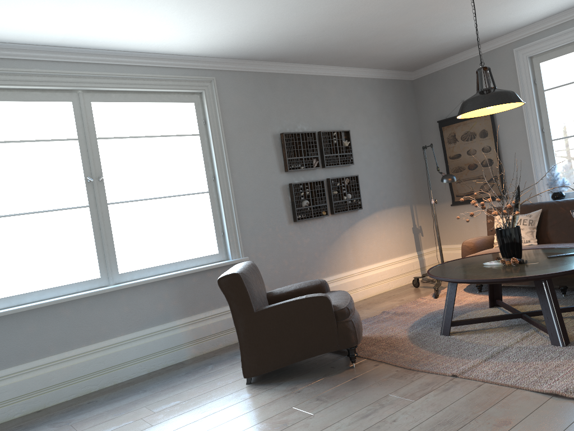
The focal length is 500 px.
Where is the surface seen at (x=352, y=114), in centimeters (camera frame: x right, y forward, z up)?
(79, 603, 119)

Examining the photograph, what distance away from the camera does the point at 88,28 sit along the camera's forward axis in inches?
146

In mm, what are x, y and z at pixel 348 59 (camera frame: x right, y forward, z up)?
(701, 5624, 1730)

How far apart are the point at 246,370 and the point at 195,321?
1192 mm

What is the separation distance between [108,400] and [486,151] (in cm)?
494

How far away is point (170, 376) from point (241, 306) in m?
1.06

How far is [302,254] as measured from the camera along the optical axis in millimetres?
5357

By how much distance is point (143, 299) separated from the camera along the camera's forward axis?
4.26 m

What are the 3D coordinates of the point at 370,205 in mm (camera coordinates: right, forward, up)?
(1017, 6071, 87)

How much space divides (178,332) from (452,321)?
2.31 metres

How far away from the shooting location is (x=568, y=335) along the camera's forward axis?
324cm

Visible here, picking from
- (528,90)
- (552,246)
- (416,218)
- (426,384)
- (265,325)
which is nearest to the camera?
(426,384)

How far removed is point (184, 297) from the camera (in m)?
4.49

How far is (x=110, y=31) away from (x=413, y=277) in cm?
418

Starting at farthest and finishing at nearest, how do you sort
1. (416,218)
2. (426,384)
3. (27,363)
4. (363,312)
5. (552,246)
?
(416,218), (363,312), (552,246), (27,363), (426,384)

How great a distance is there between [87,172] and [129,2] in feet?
4.70

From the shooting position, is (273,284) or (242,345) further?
(273,284)

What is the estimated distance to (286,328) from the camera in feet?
11.2

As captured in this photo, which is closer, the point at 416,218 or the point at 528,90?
the point at 528,90

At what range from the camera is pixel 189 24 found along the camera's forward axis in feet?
12.9

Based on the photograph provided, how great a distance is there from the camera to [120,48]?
166 inches

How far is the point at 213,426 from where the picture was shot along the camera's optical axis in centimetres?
286

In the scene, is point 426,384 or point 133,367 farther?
point 133,367
